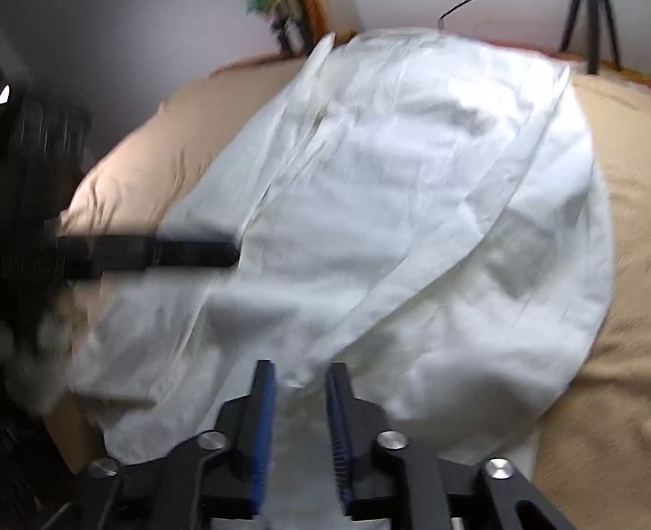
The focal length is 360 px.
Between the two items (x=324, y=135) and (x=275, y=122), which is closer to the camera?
(x=324, y=135)

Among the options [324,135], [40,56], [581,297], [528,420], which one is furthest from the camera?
[40,56]

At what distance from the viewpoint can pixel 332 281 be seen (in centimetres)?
20.6

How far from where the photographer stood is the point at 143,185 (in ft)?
1.385

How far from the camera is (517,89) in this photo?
10.95 inches

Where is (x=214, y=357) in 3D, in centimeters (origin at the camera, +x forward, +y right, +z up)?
(19.9, -6.5, -5.4)

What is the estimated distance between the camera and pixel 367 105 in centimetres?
31.7

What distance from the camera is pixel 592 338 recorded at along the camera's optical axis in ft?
0.433

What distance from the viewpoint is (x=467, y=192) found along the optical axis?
20.7 cm

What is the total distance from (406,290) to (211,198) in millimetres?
205

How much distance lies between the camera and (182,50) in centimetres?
72.4

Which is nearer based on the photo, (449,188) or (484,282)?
(484,282)

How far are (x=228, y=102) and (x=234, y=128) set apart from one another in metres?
0.120

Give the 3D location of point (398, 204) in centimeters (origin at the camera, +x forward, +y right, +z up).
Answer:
(22.2, 4.7, 3.8)

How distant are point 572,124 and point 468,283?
7.21 inches

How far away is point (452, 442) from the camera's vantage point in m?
0.128

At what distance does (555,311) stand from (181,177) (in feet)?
1.255

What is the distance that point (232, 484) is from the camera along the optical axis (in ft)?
0.194

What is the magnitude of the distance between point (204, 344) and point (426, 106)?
0.262 metres

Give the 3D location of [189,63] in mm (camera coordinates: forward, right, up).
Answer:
(759, -332, 517)

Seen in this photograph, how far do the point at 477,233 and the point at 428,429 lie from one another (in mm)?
104

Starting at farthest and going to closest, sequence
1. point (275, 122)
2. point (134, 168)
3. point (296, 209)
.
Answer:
point (134, 168) → point (275, 122) → point (296, 209)

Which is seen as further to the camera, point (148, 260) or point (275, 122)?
point (275, 122)
